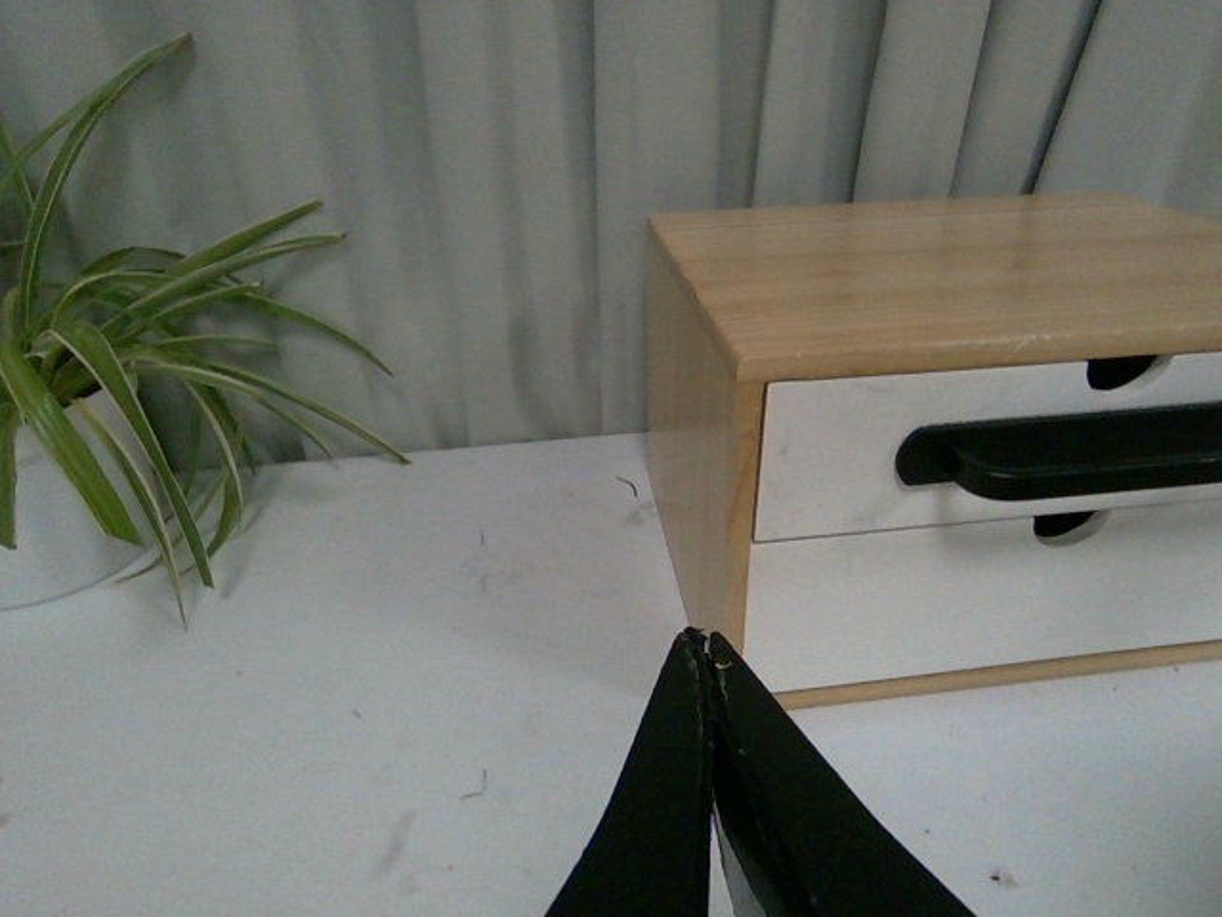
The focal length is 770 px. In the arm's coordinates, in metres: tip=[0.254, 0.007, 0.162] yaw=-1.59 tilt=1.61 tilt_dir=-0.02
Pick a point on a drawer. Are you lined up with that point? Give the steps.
Drawer: at (841, 449)
Where the gripper would land if lowered straight down: below the picture
Gap right in the picture ~ 0.090 m
Gap up in the picture ~ 0.209 m
Picture right, in the arm's axes = (cos(yaw), sin(yaw)) = (cos(-1.59), sin(-1.59)) = (-0.019, -1.000)
Picture up, in the arm's axes = (-sin(yaw), cos(yaw)) = (1.000, -0.019)
Move = gap right * picture right + gap up * picture up = 0.090 * (-0.019, -1.000) + 0.209 * (1.000, -0.019) = (0.207, -0.094) m
Goal = tip + move = (0.254, 0.007) + (0.207, -0.094) = (0.461, -0.087) m
Length of the move = sqrt(0.207**2 + (-0.094)**2) = 0.227 m
Lined up (within 0.02 m)? 0.227 >= 0.02, so no
